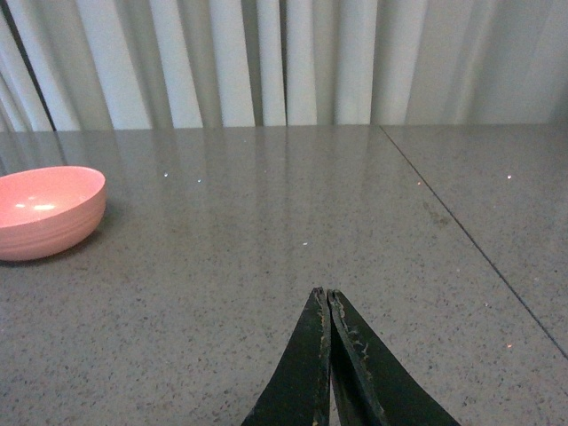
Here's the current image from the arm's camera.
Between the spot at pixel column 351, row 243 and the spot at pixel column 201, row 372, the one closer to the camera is the spot at pixel column 201, row 372.
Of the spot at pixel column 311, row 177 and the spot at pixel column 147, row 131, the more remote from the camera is the spot at pixel column 147, row 131.
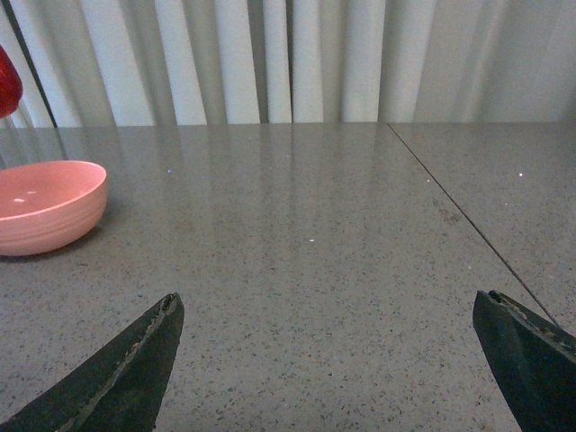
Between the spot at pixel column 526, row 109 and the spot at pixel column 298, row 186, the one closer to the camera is the spot at pixel column 298, row 186.
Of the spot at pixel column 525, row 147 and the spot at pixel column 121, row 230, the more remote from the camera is the spot at pixel column 525, row 147.
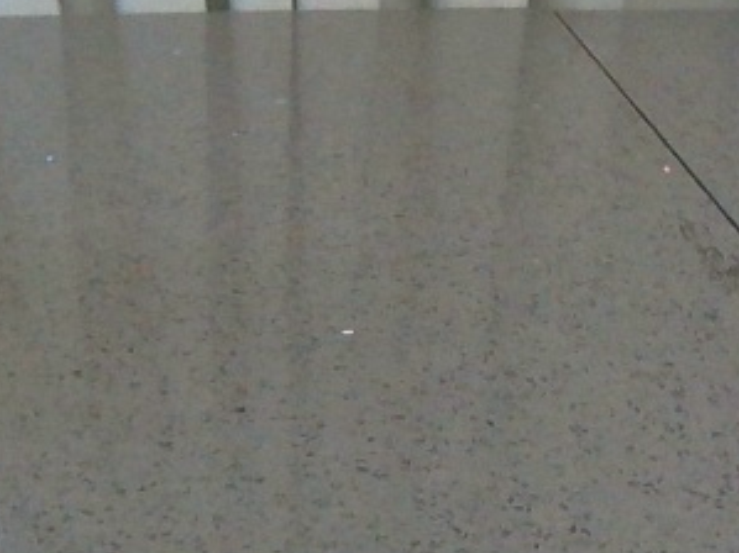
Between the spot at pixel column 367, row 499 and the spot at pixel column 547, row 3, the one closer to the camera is the spot at pixel column 367, row 499.
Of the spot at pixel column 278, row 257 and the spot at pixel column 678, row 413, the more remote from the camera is the spot at pixel column 278, row 257.
